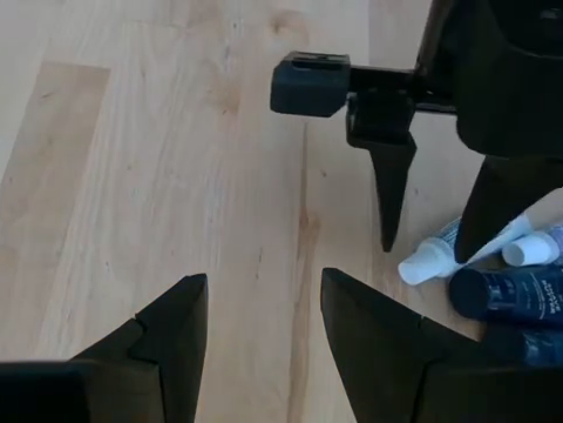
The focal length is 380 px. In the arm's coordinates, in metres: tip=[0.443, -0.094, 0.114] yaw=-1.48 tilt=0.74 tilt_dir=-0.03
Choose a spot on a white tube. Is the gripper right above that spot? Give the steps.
White tube: pixel (561, 244)
Where the gripper would land: (223, 324)
Error right in the image ≈ 0.198 m
Error up in the image ≈ 0.044 m
Image right, in the arm's axes = (cos(yaw), sin(yaw)) = (cos(-1.48), sin(-1.48)) = (0.091, -0.996)
Image up, in the arm's axes = (-sin(yaw), cos(yaw)) = (0.996, 0.091)
Move = error right × image right + error up × image up = 0.198 × (0.091, -0.996) + 0.044 × (0.996, 0.091) = (0.062, -0.193) m
Target = tip + move = (0.443, -0.094) + (0.062, -0.193) = (0.505, -0.287) m
Length of the move = √(0.062² + (-0.193)²) = 0.203 m
Lined up (within 0.02 m)? 0.203 ≥ 0.02, so no
